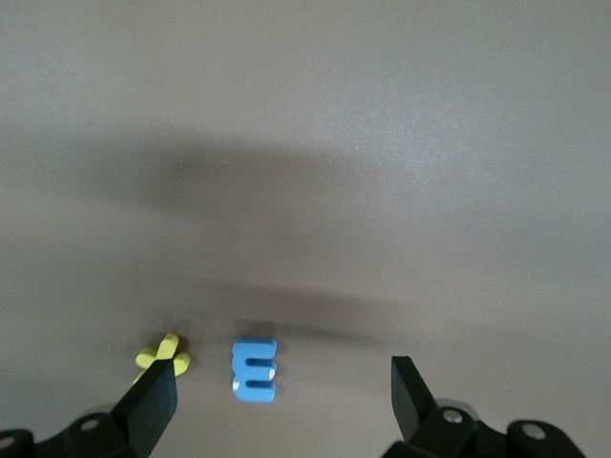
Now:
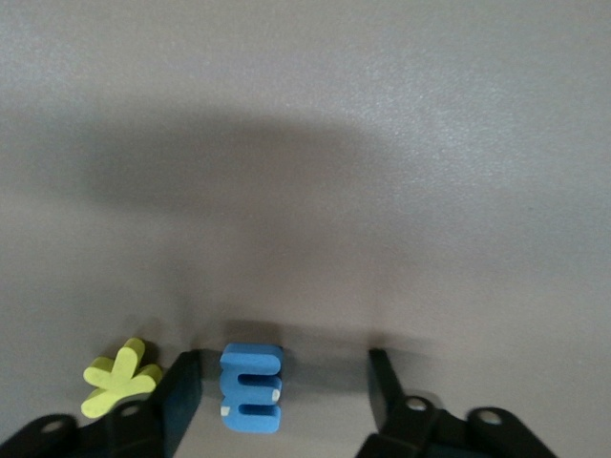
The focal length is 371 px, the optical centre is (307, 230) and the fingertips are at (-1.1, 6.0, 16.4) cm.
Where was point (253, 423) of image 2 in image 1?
[255, 394]
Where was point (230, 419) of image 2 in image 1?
[239, 391]
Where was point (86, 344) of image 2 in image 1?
[136, 338]
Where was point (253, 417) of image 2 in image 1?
[255, 390]
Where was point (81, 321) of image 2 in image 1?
[132, 321]
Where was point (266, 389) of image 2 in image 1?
[265, 369]
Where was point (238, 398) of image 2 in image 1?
[245, 375]
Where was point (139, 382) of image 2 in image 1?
[175, 364]
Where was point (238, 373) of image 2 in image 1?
[245, 357]
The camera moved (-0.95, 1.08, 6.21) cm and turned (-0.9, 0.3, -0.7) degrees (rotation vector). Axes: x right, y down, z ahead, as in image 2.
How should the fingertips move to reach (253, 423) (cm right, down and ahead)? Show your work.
In image 1: (255, 394)
Lens distortion: small
Corrected for the turn = (255, 394) rotated by (0.9, -0.3, 0.7) degrees = (251, 387)
Shift in y = 387 − 423 = -36 px
Pixels from centre = 387 − 230 = 157 px
Depth = (focal length × move down − pixels from centre × move ahead) / shift = (371 × 1.08 − 157 × 6.21) / (-36) = (400.68 − 974.97) / (-36) = -574.29 / (-36) = 16.0 cm
Right of the camera = (x − centre x) × depth / focal length = (253 − 307) × 16.0 / 371 = -2.3 cm
Down from the camera = (y − centre y) × depth / focal length = (423 − 230) × 16.0 / 371 = 8.3 cm
From the fingertips = (right, down, depth) − fingertips = (-2.3, 8.3, 16.0) − (-1.1, 6.0, 16.4) = (-1.2, 2.3, -0.4) cm
Between the fingers? no
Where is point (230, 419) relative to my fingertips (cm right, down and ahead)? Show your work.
In image 1: (239, 391)
Lens distortion: small
Corrected for the turn = (239, 391) rotated by (0.9, -0.3, 0.7) degrees = (236, 383)
Shift in y = 383 − 419 = -36 px
Pixels from centre = 383 − 230 = 153 px
Depth = (focal length × move down − pixels from centre × move ahead) / shift = (371 × 1.08 − 153 × 6.21) / (-36) = (400.68 − 950.13) / (-36) = -549.45 / (-36) = 15.3 cm
Right of the camera = (x − centre x) × depth / focal length = (230 − 307) × 15.3 / 371 = -3.2 cm
Down from the camera = (y − centre y) × depth / focal length = (419 − 230) × 15.3 / 371 = 7.8 cm
From the fingertips = (right, down, depth) − fingertips = (-3.2, 7.8, 15.3) − (-1.1, 6.0, 16.4) = (-2.1, 1.8, -1.1) cm
Between the fingers? maybe
